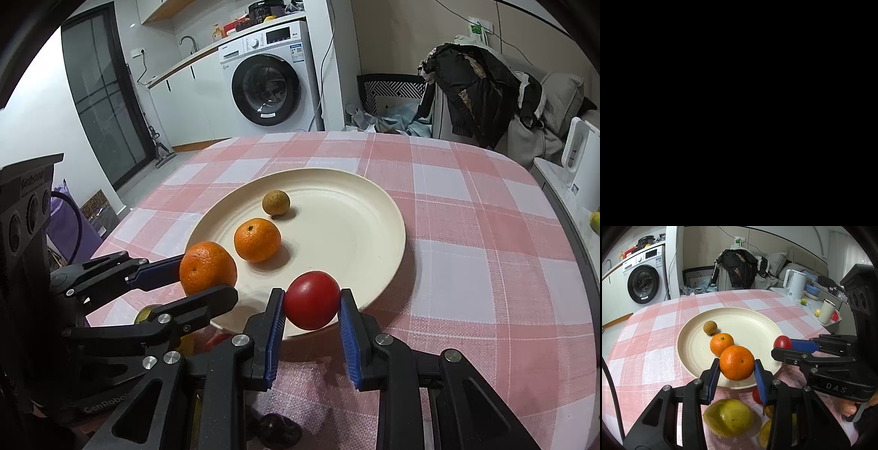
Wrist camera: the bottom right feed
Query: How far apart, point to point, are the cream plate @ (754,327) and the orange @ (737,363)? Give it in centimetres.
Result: 14.9 cm
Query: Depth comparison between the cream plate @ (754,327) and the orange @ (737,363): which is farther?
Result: The cream plate
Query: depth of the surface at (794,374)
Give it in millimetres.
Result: 157 mm
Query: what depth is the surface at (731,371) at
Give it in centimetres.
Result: 9.8 cm
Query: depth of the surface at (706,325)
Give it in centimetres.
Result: 19.8 cm
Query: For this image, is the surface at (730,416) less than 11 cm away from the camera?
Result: Yes
